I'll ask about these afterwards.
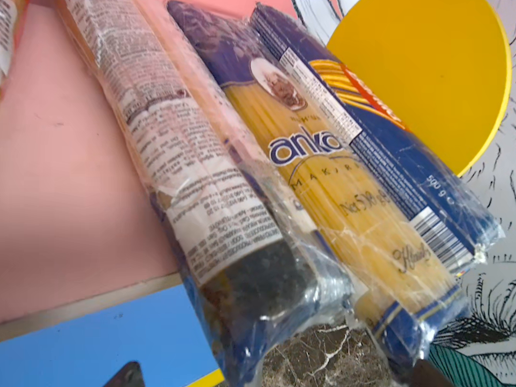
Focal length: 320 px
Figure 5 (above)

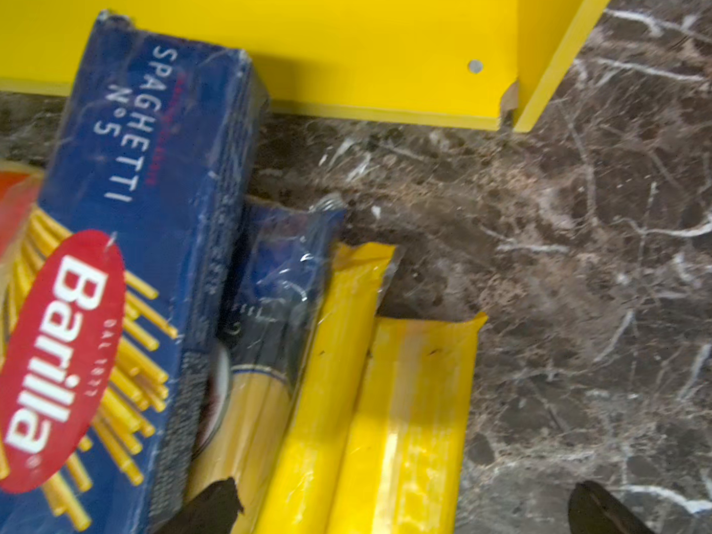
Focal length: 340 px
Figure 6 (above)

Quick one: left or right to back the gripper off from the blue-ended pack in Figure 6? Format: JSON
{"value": "right"}

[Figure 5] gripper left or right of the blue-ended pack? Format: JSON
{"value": "left"}

